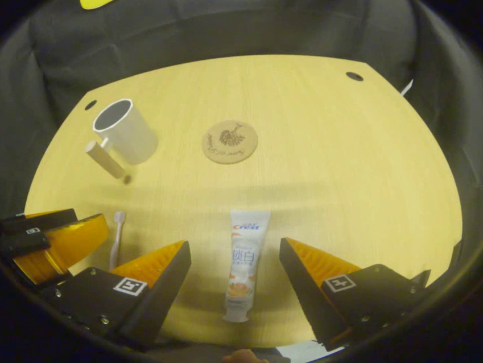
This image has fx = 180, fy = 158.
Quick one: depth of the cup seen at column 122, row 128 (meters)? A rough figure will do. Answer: 0.22 m
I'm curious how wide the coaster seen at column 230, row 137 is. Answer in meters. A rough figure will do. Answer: 0.09 m
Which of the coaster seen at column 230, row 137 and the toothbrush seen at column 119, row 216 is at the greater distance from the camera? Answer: The coaster
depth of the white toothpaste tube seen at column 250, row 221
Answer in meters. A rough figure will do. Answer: 0.20 m
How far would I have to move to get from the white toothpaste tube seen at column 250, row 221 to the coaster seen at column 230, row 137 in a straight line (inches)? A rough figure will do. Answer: 7 in
